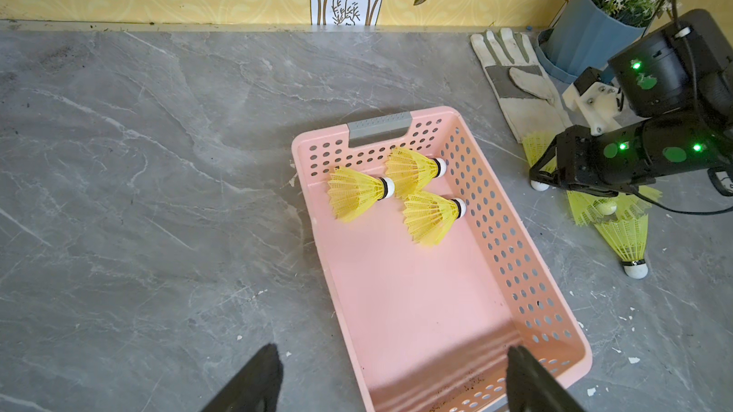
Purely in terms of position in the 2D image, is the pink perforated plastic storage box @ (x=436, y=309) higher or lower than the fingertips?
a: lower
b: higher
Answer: b
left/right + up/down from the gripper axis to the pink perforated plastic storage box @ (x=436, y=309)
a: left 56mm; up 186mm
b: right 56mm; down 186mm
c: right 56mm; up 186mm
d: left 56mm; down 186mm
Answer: b
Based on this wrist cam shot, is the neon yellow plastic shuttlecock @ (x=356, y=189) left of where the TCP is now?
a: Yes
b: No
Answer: a
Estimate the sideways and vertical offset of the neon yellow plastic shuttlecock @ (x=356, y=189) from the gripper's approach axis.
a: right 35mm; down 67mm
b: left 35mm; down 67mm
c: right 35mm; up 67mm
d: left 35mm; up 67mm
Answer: b
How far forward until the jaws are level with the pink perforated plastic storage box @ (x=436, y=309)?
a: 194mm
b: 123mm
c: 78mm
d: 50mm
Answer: a
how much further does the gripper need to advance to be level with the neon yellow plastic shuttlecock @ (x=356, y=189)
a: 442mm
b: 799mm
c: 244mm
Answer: c
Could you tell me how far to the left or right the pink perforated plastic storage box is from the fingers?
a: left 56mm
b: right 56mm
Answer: b
